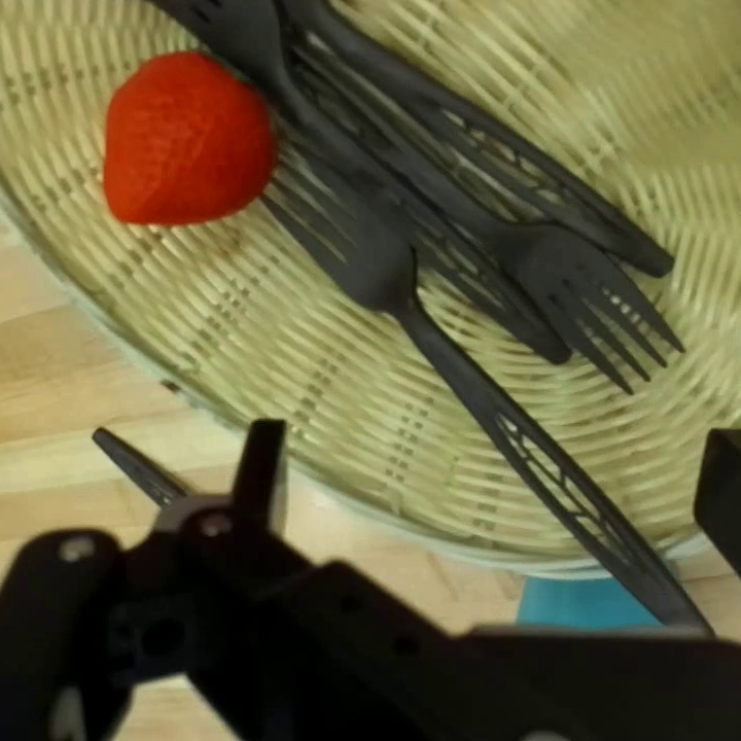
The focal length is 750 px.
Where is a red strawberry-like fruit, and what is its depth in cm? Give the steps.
Pixel: (188, 139)
Opposite edges: (190, 50), (190, 224)
Span in the image = 224 − 50 = 174 px
Physical span ≈ 4.4 cm
Depth = focal length × physical span ÷ span in the image = 750 × 4.4 ÷ 174 = 19.0 cm
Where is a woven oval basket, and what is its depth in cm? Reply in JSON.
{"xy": [727, 186], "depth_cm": 19.4}
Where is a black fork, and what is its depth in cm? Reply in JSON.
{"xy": [465, 375], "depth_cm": 20.8}
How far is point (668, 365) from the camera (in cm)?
20.8
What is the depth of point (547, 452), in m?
0.198
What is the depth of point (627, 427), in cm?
21.3
